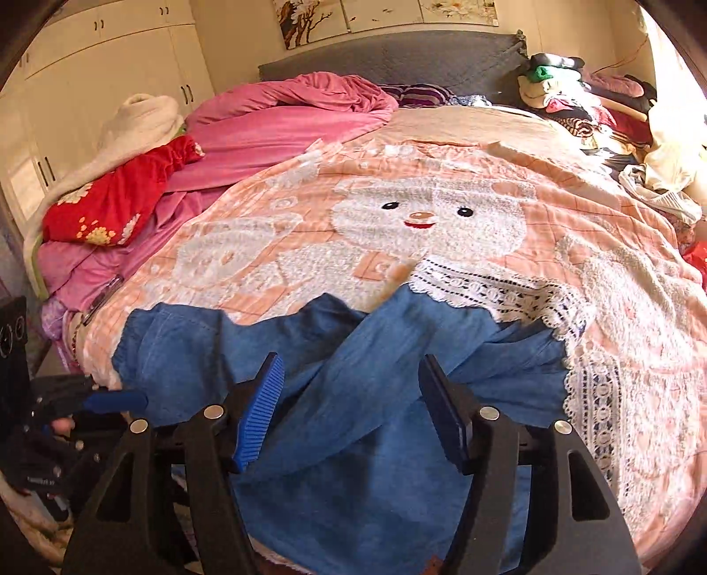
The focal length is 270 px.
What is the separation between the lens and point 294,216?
0.434 metres

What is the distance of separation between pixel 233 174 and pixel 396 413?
706 millimetres

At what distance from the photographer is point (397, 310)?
0.223 m

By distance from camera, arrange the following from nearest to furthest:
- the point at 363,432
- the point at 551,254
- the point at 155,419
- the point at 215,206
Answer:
the point at 363,432, the point at 155,419, the point at 551,254, the point at 215,206

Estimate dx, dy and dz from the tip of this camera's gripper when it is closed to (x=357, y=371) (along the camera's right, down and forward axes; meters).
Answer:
(0.004, 0.019, 0.054)

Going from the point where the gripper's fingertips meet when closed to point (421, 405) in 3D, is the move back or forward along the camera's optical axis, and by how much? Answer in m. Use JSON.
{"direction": "forward", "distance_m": 0.044}

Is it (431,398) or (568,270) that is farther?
(568,270)

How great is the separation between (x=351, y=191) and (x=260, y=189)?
10.97 inches

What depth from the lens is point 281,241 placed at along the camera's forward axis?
1.280 ft

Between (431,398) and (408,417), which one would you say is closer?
(431,398)

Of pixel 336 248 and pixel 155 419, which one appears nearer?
pixel 155 419

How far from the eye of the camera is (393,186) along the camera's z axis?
1.531 ft

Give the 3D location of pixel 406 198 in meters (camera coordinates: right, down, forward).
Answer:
(0.090, -0.148, 0.414)

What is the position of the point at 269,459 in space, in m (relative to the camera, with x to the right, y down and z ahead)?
(-0.059, 0.123, 0.164)

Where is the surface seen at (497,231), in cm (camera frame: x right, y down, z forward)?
(19.2, -7.8, 31.3)

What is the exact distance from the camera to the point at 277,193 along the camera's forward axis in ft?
1.893

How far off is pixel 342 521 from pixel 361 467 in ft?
0.139

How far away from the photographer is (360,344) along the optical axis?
0.190 meters

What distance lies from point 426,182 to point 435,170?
61mm

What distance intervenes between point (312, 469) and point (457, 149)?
73.0 cm

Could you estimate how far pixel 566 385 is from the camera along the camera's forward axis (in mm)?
147

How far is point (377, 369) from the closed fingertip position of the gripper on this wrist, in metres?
0.065

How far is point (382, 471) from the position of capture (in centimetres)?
14.8

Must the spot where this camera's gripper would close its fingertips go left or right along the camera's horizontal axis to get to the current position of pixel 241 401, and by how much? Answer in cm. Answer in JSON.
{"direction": "left", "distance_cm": 3.8}

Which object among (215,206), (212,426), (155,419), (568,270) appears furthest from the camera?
(215,206)

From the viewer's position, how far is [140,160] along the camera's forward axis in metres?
0.488

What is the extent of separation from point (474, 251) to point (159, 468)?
331 millimetres
